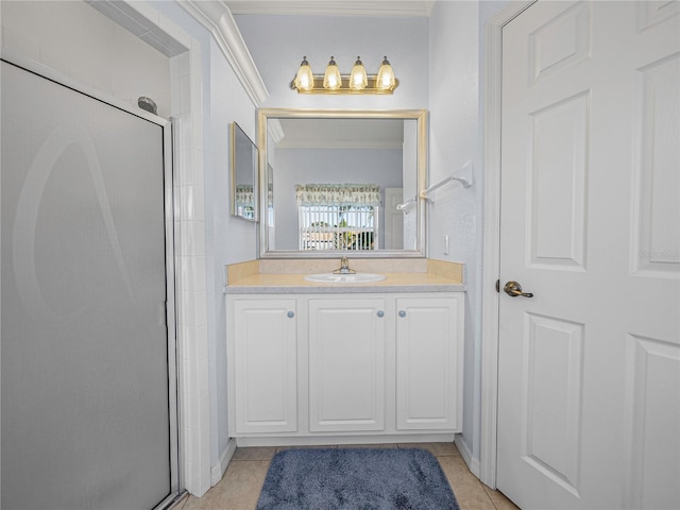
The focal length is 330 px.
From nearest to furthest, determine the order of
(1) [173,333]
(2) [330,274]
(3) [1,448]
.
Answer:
(3) [1,448] → (1) [173,333] → (2) [330,274]

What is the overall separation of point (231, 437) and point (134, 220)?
3.77 feet

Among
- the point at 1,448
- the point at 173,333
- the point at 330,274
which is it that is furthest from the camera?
the point at 330,274

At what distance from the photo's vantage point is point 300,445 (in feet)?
5.72

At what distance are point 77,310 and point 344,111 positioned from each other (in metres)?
1.81

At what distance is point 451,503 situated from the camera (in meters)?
1.37

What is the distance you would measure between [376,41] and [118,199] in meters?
1.86

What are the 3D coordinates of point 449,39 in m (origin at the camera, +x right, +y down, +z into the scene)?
(0.60, -1.17, 1.79)

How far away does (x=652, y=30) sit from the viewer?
901mm

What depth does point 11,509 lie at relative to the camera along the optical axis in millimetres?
936

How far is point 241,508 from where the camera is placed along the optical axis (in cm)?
137

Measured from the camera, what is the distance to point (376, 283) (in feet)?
5.61

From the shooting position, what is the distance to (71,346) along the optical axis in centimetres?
109

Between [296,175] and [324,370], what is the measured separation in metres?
1.27

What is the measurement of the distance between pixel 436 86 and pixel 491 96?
75 centimetres

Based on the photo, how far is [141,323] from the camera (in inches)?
52.0

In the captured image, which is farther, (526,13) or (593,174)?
(526,13)

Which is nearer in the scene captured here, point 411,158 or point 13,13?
point 13,13

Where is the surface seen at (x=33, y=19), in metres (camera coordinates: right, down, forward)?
(-1.31, -1.01, 1.41)

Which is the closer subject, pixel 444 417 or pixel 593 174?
pixel 593 174

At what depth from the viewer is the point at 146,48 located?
189 centimetres

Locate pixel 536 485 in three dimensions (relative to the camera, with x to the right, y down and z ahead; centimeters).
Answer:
(75, 89, 127)

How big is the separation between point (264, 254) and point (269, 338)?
2.35 ft
